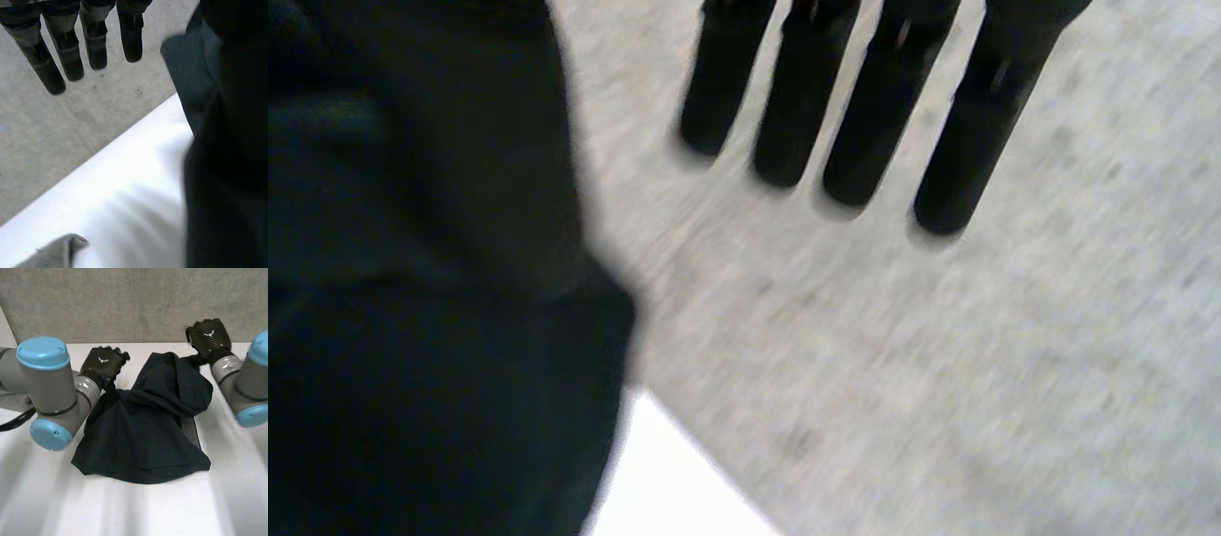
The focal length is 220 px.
Prompt: Depth estimate for the grey cloth @ 57,251, please. Use a full sentence.
Response: The image puts the grey cloth @ 57,251 at a depth of 10.2 in.

Prompt: The point at 158,53 or the point at 152,167, which one's closer? Use a full sentence.
Response: Comparing the point at 152,167 and the point at 158,53, the smaller distance from the camera belongs to the point at 152,167.

Prompt: camera to the point at 123,79 distance pls
Use a full sentence.
Response: The point at 123,79 appears at a camera distance of 24.8 in.

Prompt: Does the point at 47,213 fall at a range of less than 30 in from the camera?
Response: Yes

Prompt: Compare the depth of the point at 94,134 and the point at 26,96; which is closer to the camera? Use a full sentence.
Response: Comparing the point at 94,134 and the point at 26,96, the smaller distance from the camera belongs to the point at 26,96.

